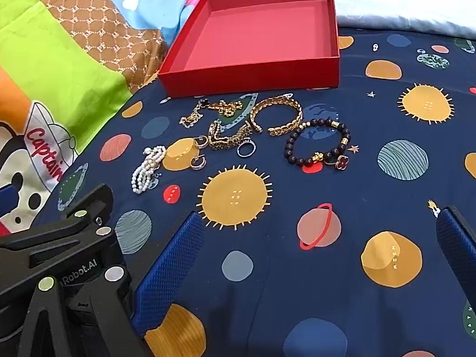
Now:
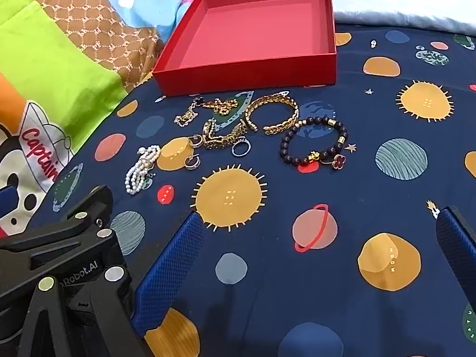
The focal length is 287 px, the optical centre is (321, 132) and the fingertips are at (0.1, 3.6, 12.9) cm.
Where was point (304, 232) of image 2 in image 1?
[308, 231]
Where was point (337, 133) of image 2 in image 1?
[340, 134]
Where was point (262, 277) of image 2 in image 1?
[267, 275]
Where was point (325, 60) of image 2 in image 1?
[328, 63]
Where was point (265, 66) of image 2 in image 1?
[268, 69]
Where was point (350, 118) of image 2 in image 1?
[353, 120]
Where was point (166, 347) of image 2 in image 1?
[168, 345]
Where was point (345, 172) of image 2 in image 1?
[349, 172]
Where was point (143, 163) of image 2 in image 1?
[148, 164]
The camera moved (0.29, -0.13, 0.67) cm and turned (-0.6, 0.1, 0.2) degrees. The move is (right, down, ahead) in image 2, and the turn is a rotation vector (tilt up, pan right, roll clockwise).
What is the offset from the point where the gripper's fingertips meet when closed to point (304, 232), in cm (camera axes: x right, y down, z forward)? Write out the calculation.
Match in image 1: (308, 231)
Lens distortion: small
Corrected for the turn = (308, 231) rotated by (0.6, -0.1, -0.2) degrees = (308, 228)
Parallax in x = 308 - 304 = 4 px, too small to triangulate
Depth by eye: about 21.2 cm
Right of the camera: about -1.3 cm
Down from the camera: about 7.7 cm
Offset = (right, down, depth) - fingertips = (-1.3, 7.7, 21.2) - (0.1, 3.6, 12.9) = (-1.4, 4.1, 8.3) cm
Between the fingers? no
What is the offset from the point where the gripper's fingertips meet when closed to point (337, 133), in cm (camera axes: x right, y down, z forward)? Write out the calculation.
Match in image 1: (340, 134)
Lens distortion: small
Corrected for the turn = (340, 134) rotated by (0.6, -0.1, -0.2) degrees = (339, 131)
Parallax in x = 339 - 337 = 2 px, too small to triangulate
Depth by eye: about 28.9 cm
Right of the camera = (x - centre x) * depth / focal length = (337 - 321) * 28.9 / 287 = 1.6 cm
Down from the camera = (y - centre y) * depth / focal length = (133 - 132) * 28.9 / 287 = 0.1 cm
Offset = (right, down, depth) - fingertips = (1.6, 0.1, 28.9) - (0.1, 3.6, 12.9) = (1.5, -3.5, 16.0) cm
Between the fingers? no
